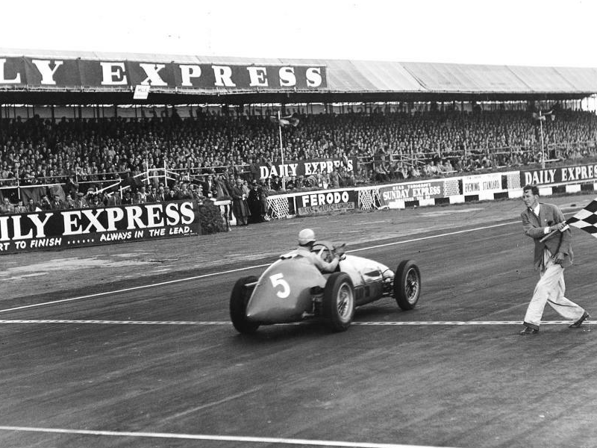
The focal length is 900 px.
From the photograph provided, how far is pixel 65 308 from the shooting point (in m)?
15.9

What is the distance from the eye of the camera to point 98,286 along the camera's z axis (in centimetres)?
1906

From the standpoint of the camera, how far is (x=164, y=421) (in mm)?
7583

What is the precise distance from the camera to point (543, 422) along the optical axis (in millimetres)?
6718

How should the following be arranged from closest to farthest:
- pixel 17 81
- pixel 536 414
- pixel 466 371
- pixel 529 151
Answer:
pixel 536 414 → pixel 466 371 → pixel 17 81 → pixel 529 151

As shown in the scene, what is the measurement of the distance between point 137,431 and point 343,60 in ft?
132

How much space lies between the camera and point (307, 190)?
36.4 m

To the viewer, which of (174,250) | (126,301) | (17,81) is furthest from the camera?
(17,81)

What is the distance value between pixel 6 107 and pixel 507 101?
111ft

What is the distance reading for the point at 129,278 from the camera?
2005 centimetres

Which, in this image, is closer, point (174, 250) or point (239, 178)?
point (174, 250)

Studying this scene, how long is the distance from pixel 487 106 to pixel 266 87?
23.0 meters

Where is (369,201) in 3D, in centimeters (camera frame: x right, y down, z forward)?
(294, -95, 3766)

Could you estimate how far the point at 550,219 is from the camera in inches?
408

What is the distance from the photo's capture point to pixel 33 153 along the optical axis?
3332cm

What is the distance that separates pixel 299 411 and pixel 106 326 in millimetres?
6420

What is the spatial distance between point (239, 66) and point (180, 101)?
13.2ft

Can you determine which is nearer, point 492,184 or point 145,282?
point 145,282

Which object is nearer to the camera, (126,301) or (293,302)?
(293,302)

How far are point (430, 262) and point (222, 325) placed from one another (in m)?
7.15

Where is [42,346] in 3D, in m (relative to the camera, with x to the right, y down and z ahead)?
(-3.38, 1.62, 12.00)

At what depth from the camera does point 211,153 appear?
39.3 meters

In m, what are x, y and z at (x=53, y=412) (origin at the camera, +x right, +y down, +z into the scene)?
(-2.22, 1.71, 8.22)
